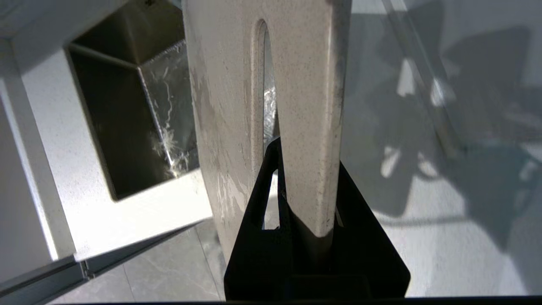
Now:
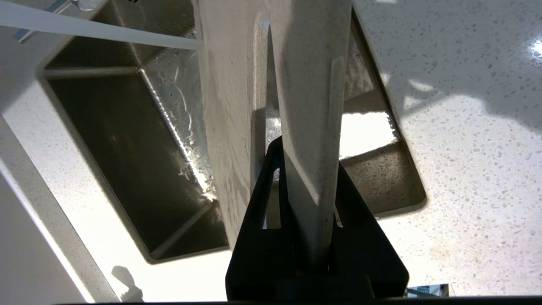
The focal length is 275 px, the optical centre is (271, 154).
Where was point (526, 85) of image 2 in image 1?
[358, 38]
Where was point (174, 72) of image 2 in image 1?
[164, 71]
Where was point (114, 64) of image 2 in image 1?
[121, 54]
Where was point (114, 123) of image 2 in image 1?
[110, 95]
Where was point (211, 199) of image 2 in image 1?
[175, 174]
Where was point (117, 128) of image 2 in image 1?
[112, 99]
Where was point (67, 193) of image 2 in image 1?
[56, 141]
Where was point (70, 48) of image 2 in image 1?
[96, 29]
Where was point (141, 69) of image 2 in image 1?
[138, 67]
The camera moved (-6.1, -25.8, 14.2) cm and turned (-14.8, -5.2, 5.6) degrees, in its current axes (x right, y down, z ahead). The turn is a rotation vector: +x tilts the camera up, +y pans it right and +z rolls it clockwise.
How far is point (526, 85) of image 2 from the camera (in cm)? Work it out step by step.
Same point in image 1: (358, 38)
Lens distortion: small
Corrected for the turn = (358, 38) rotated by (14.8, 5.2, -5.6) degrees = (386, -77)
Disparity in y = -77 - 85 = -162 px
Pixels from centre = -77 - 154 = -231 px
Depth = (focal length × move down - pixels from centre × move ahead) / disparity = (275 × (-25.8) - (-231) × 14.2) / (-162) = (-7095 - (-3280.2)) / (-162) = -3814.8 / (-162) = 23.5 cm
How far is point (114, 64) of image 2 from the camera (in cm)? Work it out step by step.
Same point in image 1: (121, 54)
Lens distortion: small
Corrected for the turn = (121, 54) rotated by (14.8, 5.2, -5.6) degrees = (122, -13)
Disparity in y = -13 - 64 = -77 px
Pixels from centre = -13 - 154 = -167 px
Depth = (focal length × move down - pixels from centre × move ahead) / disparity = (275 × (-25.8) - (-167) × 14.2) / (-77) = (-7095 - (-2371.4)) / (-77) = -4723.6 / (-77) = 61.3 cm
